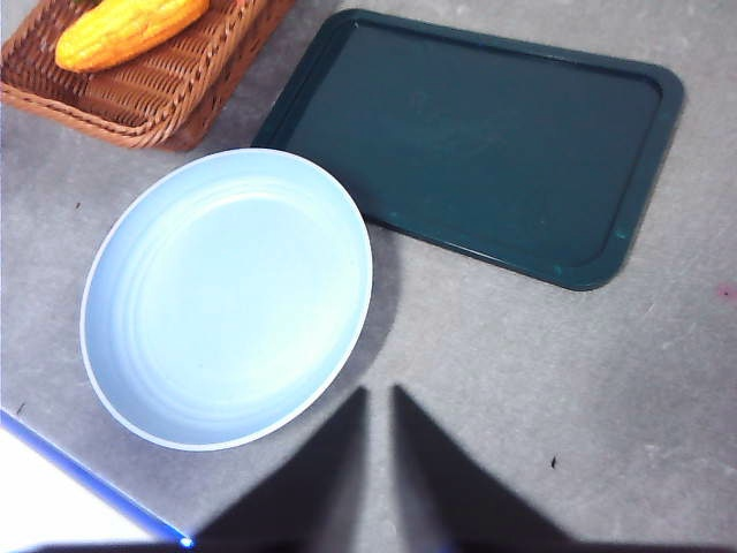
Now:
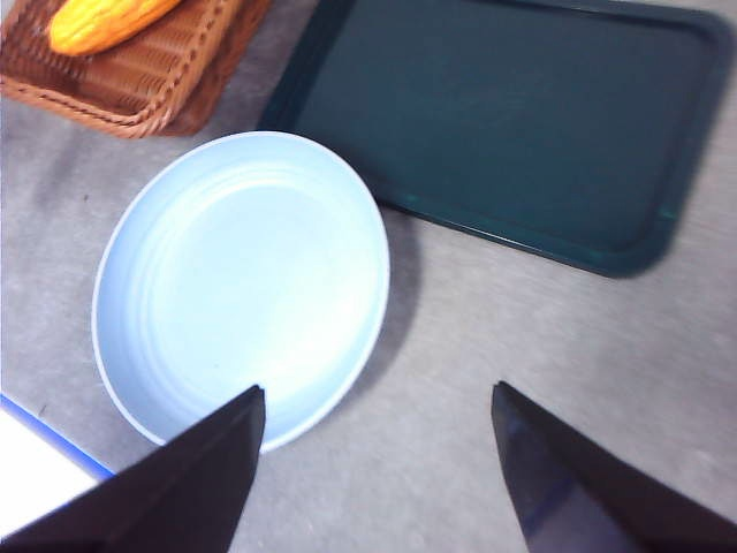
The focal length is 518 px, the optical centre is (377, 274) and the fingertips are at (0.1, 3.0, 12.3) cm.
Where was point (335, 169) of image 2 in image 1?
[325, 186]
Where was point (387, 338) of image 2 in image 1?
[367, 341]
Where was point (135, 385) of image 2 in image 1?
[119, 382]
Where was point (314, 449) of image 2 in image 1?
[294, 444]
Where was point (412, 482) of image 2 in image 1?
[387, 474]
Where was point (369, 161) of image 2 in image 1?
[355, 181]
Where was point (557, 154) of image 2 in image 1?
[525, 181]
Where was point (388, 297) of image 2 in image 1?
[369, 304]
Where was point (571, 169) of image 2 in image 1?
[537, 195]
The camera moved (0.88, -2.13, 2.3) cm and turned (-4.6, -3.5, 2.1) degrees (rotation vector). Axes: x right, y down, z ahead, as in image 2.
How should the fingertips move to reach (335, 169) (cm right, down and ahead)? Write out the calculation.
In image 1: (325, 186)
Lens distortion: small
With the camera's turn undone = (325, 186) rotated by (4.6, 3.5, -2.1) degrees = (352, 144)
Disparity in y = 144 - 169 = -25 px
Pixels from centre = 144 - 274 = -130 px
Depth = (focal length * move down - pixels from centre * move ahead) / disparity = (518 * (-2.13) - (-130) * 2.3) / (-25) = (-1103.34 - (-299)) / (-25) = -804.34 / (-25) = 32.2 cm
Right of the camera = (x - centre x) * depth / focal length = (335 - 377) * 32.2 / 518 = -2.6 cm
Down from the camera = (y - centre y) * depth / focal length = (169 - 274) * 32.2 / 518 = -6.5 cm
From the fingertips = (right, down, depth) - fingertips = (-2.6, -6.5, 32.2) - (0.1, 3.0, 12.3) = (-2.7, -9.5, 19.9) cm
Is that point where the fingertips would close? no
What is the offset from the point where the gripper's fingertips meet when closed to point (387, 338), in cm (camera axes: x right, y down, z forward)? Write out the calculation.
In image 1: (367, 341)
Lens distortion: small
With the camera's turn undone = (367, 341) rotated by (4.6, 3.5, -2.1) degrees = (400, 299)
Disparity in y = 299 - 338 = -39 px
Pixels from centre = 299 - 274 = 25 px
Depth = (focal length * move down - pixels from centre * move ahead) / disparity = (518 * (-2.13) - 25 * 2.3) / (-39) = (-1103.34 - 57.5) / (-39) = -1160.84 / (-39) = 29.8 cm
Right of the camera = (x - centre x) * depth / focal length = (387 - 377) * 29.8 / 518 = 0.6 cm
Down from the camera = (y - centre y) * depth / focal length = (338 - 274) * 29.8 / 518 = 3.7 cm
From the fingertips = (right, down, depth) - fingertips = (0.6, 3.7, 29.8) - (0.1, 3.0, 12.3) = (0.5, 0.7, 17.5) cm
Is that point where the fingertips would close? no
